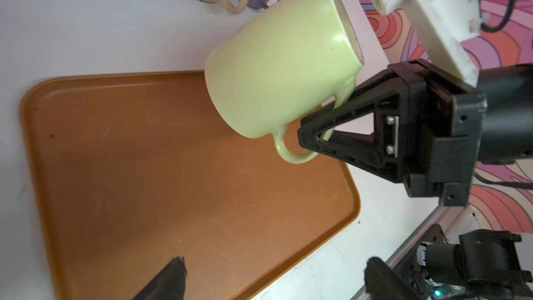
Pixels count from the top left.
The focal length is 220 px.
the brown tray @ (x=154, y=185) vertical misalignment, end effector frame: Down by 6 cm.
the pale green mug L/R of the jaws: Right.
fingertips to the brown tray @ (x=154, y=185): 20 cm.
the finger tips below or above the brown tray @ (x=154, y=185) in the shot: Below.
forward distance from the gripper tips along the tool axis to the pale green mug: 10 cm.
